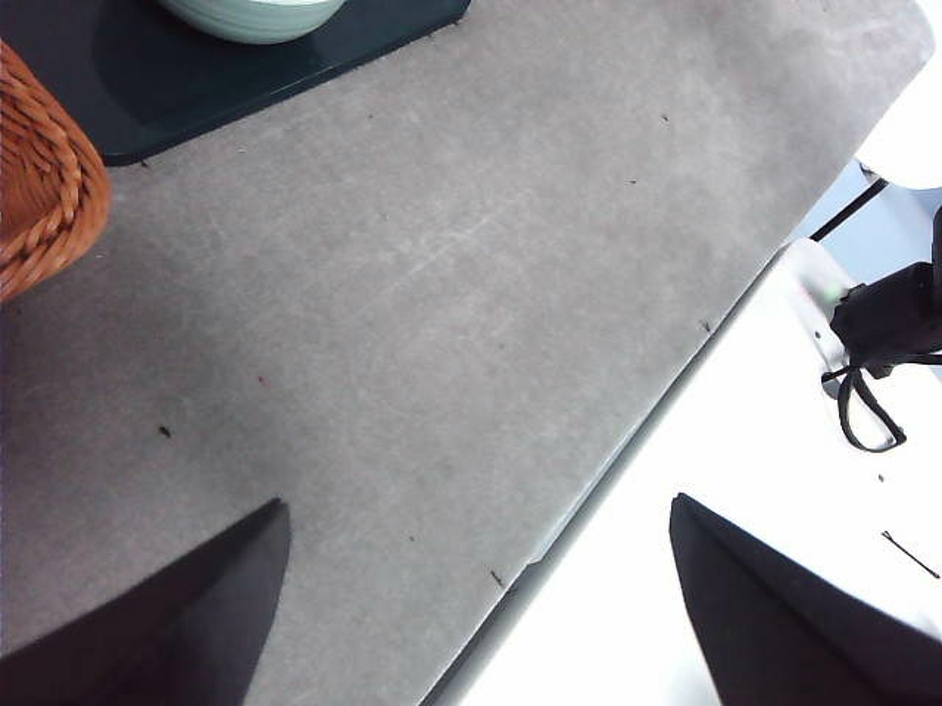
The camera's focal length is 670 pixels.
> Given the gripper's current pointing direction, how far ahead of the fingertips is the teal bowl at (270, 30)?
About 235 mm, forward only.
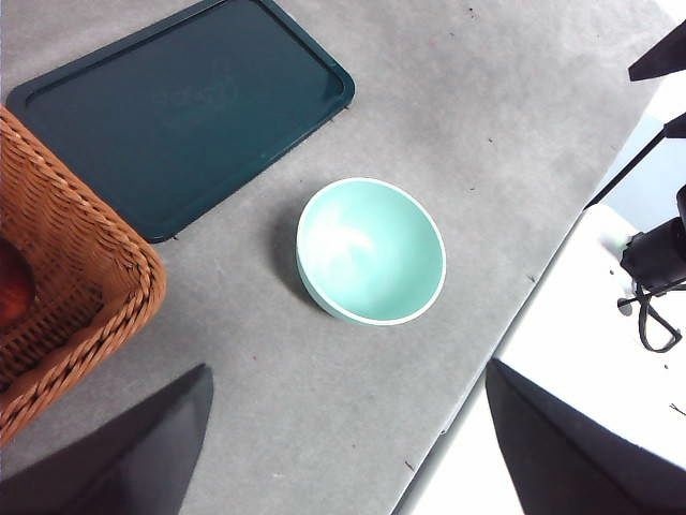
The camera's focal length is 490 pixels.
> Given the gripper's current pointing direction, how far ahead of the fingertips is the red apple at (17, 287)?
About 152 mm, forward only.
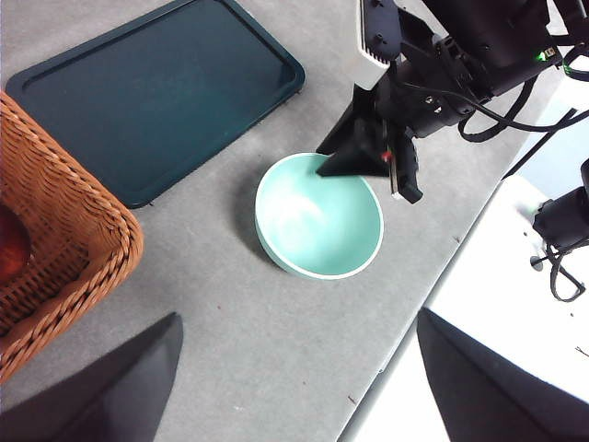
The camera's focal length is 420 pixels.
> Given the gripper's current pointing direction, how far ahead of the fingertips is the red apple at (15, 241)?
About 153 mm, forward only.
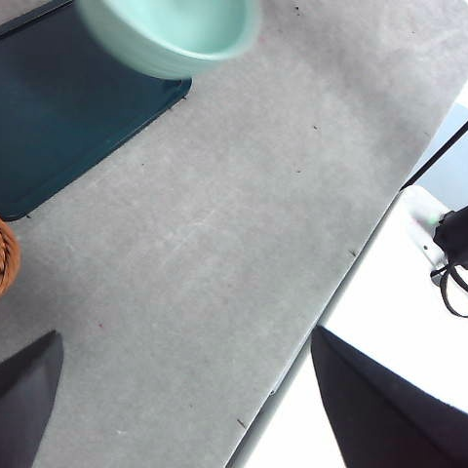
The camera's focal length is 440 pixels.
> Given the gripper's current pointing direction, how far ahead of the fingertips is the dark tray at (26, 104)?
About 318 mm, forward only.
